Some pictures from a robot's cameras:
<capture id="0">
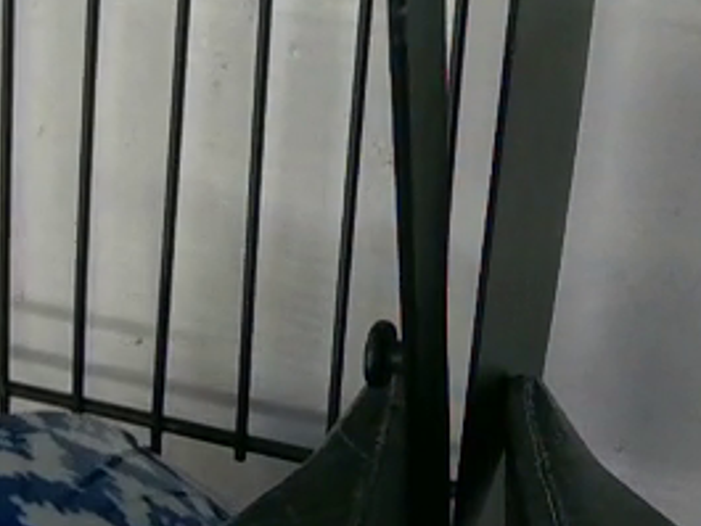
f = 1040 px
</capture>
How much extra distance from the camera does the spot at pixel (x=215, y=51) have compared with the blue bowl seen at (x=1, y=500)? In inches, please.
2.5 inches

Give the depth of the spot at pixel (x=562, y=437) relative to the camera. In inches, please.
4.5 inches

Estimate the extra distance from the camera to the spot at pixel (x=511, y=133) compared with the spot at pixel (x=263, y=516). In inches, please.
1.2 inches

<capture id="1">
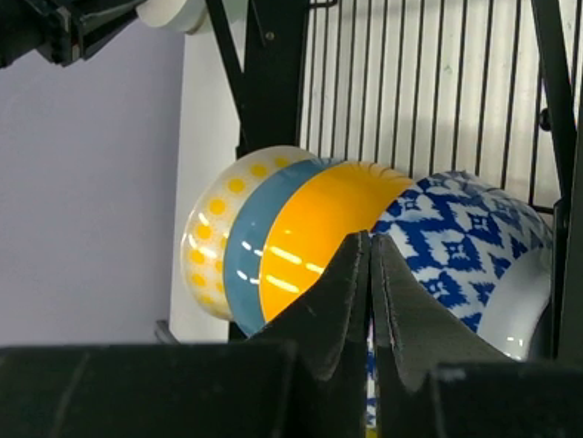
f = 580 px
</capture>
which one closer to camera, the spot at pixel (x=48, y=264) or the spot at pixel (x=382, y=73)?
the spot at pixel (x=382, y=73)

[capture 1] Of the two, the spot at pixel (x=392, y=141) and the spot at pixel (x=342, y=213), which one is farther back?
the spot at pixel (x=392, y=141)

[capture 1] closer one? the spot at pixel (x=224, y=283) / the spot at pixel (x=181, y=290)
the spot at pixel (x=224, y=283)

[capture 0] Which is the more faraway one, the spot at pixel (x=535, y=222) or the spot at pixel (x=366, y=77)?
the spot at pixel (x=366, y=77)

